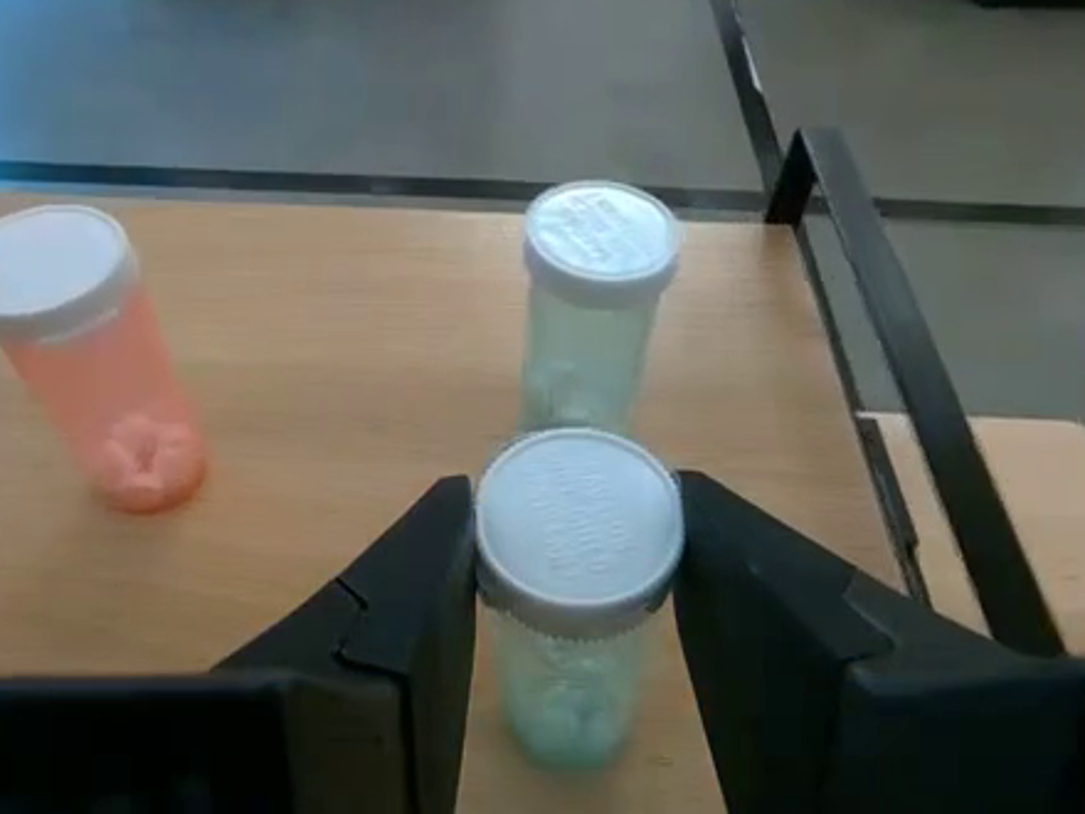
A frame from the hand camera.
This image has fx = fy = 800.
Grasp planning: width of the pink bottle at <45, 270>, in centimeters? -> My estimate is 2.4 centimeters.
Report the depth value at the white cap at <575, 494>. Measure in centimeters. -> Looks like 10.1 centimeters.
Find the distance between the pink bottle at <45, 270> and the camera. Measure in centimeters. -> It's roughly 12.2 centimeters from the lens.
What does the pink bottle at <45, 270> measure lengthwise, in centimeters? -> I make the pink bottle at <45, 270> about 6.3 centimeters.
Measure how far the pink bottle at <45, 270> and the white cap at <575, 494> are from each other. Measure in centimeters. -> Close to 8.8 centimeters.
